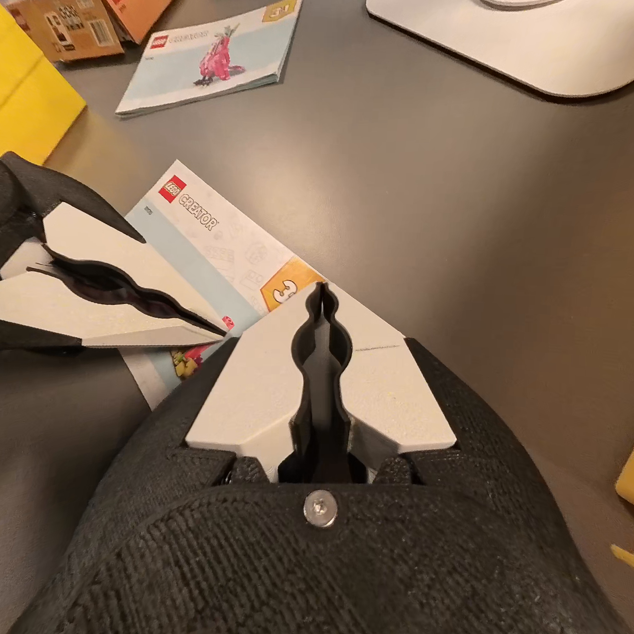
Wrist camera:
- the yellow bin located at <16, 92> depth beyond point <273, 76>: 4.7 centimeters
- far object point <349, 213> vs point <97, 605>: point <349, 213>
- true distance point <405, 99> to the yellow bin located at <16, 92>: 38.7 centimeters
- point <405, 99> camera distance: 19.5 centimeters
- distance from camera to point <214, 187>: 22.5 centimeters
